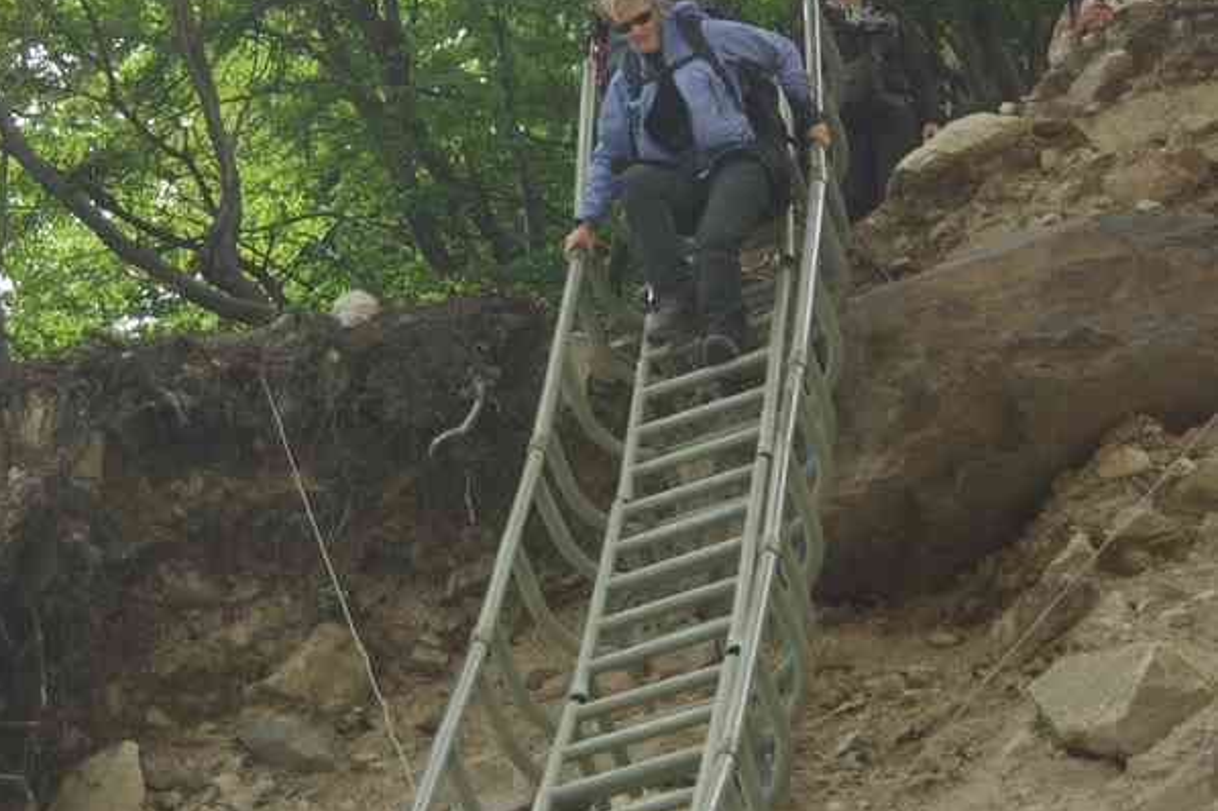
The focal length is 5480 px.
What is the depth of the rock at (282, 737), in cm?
1410.0
